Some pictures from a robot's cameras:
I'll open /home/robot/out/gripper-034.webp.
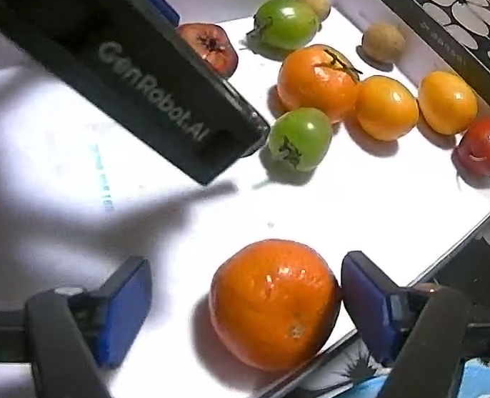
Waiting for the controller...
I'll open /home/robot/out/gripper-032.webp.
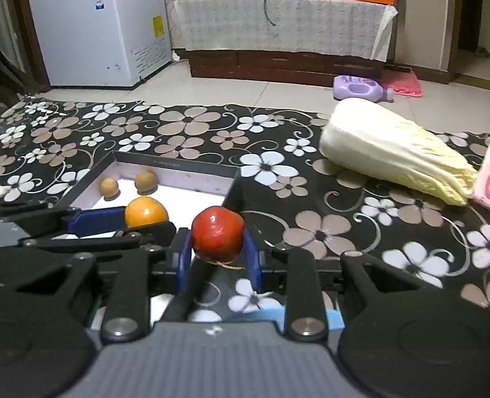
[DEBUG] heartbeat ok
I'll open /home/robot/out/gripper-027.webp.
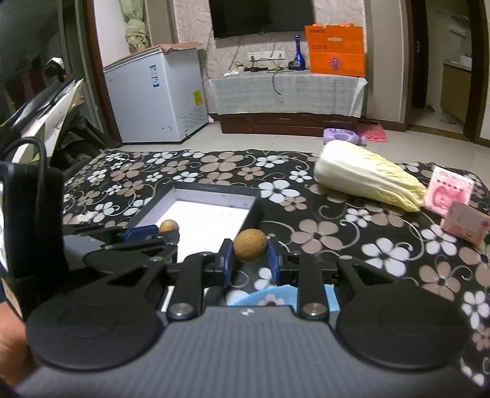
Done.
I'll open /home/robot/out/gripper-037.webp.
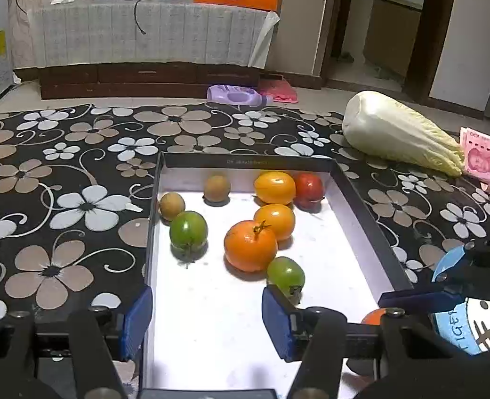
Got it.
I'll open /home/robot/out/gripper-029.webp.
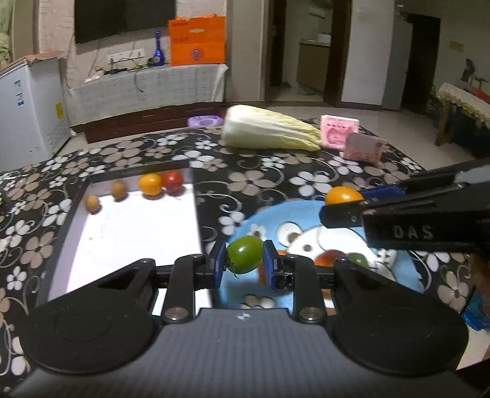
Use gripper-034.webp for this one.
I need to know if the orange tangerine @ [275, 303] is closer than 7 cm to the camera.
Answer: no
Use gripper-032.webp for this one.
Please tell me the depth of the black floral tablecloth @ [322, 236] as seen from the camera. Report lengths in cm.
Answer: Roughly 31.5 cm.
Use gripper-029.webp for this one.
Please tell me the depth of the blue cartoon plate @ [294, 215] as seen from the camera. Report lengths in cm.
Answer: Its depth is about 27.2 cm.
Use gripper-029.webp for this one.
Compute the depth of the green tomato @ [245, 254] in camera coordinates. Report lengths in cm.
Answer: 15.3 cm, roughly.
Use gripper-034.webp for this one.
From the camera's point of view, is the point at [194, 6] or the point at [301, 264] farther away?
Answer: Farther: the point at [194, 6]
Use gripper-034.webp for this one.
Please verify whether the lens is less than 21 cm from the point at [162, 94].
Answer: yes
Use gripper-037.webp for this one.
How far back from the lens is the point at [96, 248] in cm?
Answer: Close to 26.4 cm.
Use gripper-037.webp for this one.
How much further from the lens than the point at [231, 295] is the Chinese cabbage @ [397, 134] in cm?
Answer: Just about 18.9 cm.
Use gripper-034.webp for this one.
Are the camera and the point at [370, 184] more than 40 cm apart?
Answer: no
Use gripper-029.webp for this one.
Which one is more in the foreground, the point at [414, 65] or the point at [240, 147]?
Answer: The point at [240, 147], I think.
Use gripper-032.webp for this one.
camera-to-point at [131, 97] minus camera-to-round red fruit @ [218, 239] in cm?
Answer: The point at [131, 97] is 160.5 cm farther back.
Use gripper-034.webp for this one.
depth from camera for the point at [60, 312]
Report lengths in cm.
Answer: Roughly 8.8 cm.
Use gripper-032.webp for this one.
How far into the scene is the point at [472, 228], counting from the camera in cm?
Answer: About 29.9 cm from the camera.
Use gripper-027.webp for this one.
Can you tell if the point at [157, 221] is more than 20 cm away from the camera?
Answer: yes
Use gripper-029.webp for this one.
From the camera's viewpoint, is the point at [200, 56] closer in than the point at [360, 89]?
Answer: yes
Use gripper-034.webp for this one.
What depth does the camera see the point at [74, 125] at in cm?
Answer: Maybe 21.0 cm.
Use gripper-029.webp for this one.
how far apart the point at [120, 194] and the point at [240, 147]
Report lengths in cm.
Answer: 24.6 cm
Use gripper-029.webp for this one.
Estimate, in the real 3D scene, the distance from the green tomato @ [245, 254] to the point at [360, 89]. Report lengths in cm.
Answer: approx 305.9 cm
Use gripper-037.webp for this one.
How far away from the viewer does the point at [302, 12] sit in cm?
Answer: It's 195.5 cm away.
